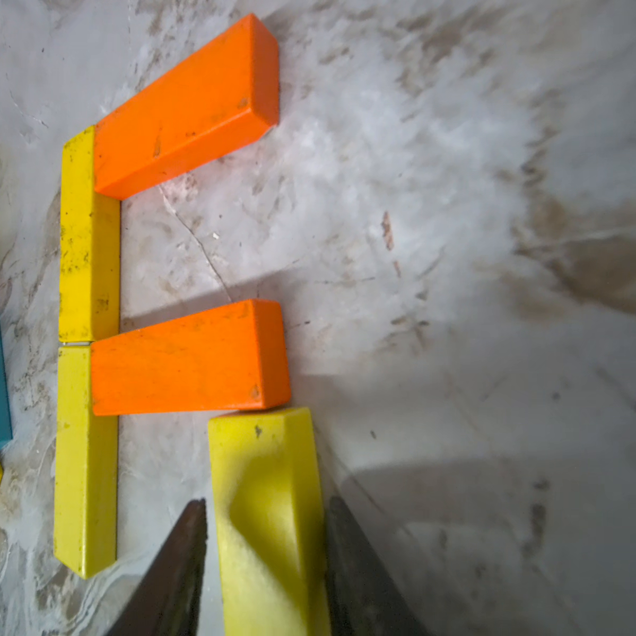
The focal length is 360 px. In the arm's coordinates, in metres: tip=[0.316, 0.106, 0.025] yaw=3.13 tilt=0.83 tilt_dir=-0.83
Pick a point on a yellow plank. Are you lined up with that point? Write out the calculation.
Yellow plank: pixel (266, 468)
Spot straight below the gripper: (268, 519)
Offset right in the image ≈ 0.002 m
Offset up in the image ≈ 0.013 m
Image right, in the arm's axes = (cos(yaw), sin(yaw)) = (cos(3.13), sin(3.13)) = (-1.000, 0.012)
Image up, in the arm's axes = (-sin(yaw), cos(yaw)) = (-0.012, -1.000)
Move = offset right × image right + offset up × image up = 0.002 × (-1.000, 0.012) + 0.013 × (-0.012, -1.000) = (-0.002, -0.013) m
Target = tip + move = (0.316, 0.106) + (-0.002, -0.013) = (0.314, 0.093) m
Length of the move = √((-0.002)² + (-0.013)²) = 0.013 m
Lined up (within 0.02 m)? 0.013 < 0.02, so yes
